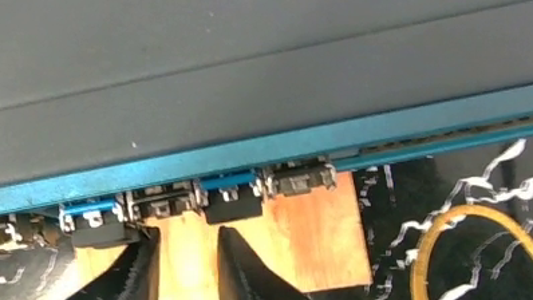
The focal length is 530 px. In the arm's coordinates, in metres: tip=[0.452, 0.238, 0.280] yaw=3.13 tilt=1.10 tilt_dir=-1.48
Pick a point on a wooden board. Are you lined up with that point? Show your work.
Wooden board: at (308, 236)
Going straight down, the gripper lands at: (186, 237)
Gap right in the picture: about 0.039 m
Gap up in the picture: about 0.020 m
Picture right, in the arm's axes = (cos(yaw), sin(yaw)) = (cos(3.13), sin(3.13)) = (-1.000, 0.012)
Picture up, in the arm's axes = (-sin(yaw), cos(yaw)) = (-0.012, -1.000)
Move = gap right * picture right + gap up * picture up = 0.039 * (-1.000, 0.012) + 0.020 * (-0.012, -1.000) = (-0.039, -0.020) m
New position = tip + move = (0.452, 0.238) + (-0.039, -0.020) = (0.413, 0.218) m
Length of the move = sqrt((-0.039)^2 + (-0.020)^2) = 0.044 m
Lined up (within 0.02 m)? 0.044 >= 0.02, so no
